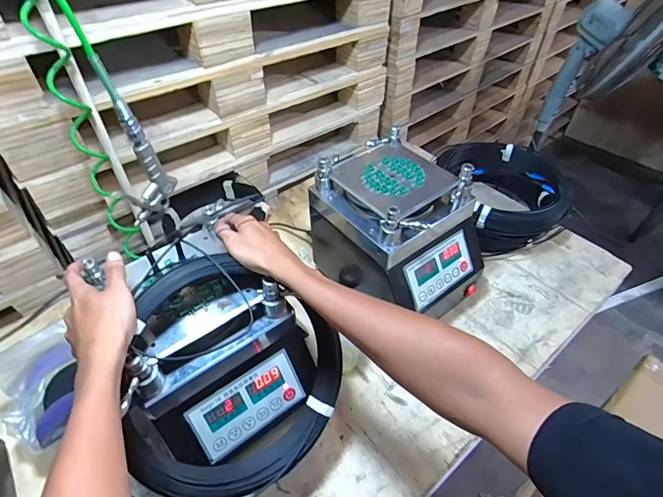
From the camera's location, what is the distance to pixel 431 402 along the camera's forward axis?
1.150 feet

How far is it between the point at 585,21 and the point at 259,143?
3.894 feet

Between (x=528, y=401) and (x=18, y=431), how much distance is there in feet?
2.271

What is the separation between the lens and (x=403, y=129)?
1.422m

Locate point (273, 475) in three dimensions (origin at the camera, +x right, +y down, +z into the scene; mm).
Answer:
(-74, 290, 489)

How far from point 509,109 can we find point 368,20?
1209 millimetres

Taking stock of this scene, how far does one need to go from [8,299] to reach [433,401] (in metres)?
1.018

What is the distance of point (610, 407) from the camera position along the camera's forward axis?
0.864 metres

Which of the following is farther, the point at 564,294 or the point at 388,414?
the point at 564,294

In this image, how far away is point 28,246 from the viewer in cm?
87.3

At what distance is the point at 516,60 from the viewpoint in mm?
1794

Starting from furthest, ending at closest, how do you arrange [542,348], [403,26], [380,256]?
[403,26] → [542,348] → [380,256]

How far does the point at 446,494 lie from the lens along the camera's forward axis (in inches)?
48.62

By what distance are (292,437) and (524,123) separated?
7.171 ft

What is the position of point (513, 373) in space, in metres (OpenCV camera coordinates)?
(0.154, 0.105, 0.325)

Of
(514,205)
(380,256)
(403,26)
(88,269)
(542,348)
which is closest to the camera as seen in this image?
(88,269)

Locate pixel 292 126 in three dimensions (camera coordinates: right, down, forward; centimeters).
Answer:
(-11.6, -36.4, 114.2)

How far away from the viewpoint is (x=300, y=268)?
1.472ft

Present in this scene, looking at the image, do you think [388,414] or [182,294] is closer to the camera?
[182,294]

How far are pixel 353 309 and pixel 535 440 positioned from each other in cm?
18.8

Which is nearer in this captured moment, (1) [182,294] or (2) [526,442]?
(2) [526,442]

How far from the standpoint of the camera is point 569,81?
4.977 ft

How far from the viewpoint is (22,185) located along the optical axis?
76.6 cm
